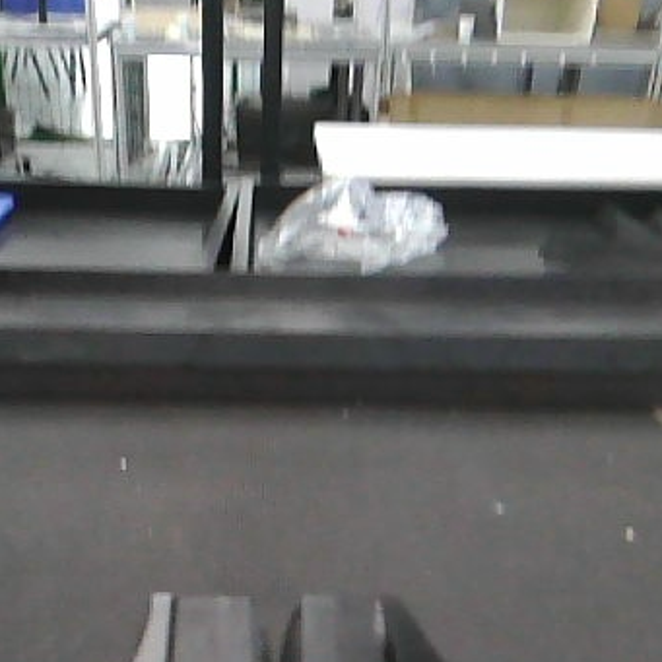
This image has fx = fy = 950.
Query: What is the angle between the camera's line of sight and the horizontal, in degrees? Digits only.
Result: 23
